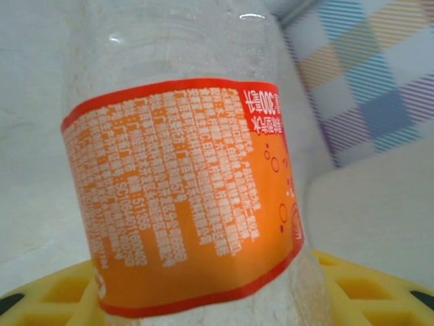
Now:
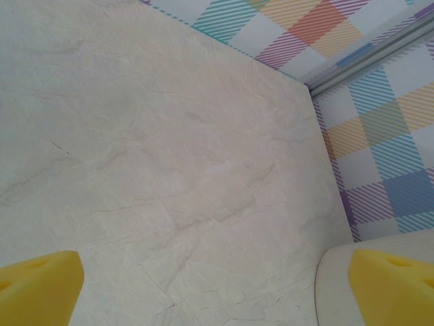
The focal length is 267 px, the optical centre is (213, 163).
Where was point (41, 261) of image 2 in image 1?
on the gripper
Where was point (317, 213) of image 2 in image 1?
[299, 147]
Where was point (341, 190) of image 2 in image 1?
[318, 122]
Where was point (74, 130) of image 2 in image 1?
[24, 92]
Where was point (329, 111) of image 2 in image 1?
[299, 42]
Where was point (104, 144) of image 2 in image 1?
[64, 103]
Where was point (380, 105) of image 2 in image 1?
[350, 27]
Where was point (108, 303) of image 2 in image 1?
hidden
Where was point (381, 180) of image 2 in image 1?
[356, 105]
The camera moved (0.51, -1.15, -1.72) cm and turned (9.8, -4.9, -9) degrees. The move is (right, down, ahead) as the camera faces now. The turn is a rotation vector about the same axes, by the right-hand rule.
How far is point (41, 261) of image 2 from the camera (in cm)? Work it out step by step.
Same point in image 1: it moves with the camera, so can't triangulate
Depth ~ 8.0 cm
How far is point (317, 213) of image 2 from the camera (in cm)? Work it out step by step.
Same point in image 1: (299, 147)
Lens distortion: small
With the camera's turn undone = (299, 147) rotated by (-9.8, 4.9, 9) degrees = (324, 209)
Disparity in x = 324 - 317 = 7 px, too small to triangulate
Depth ~ 53.0 cm
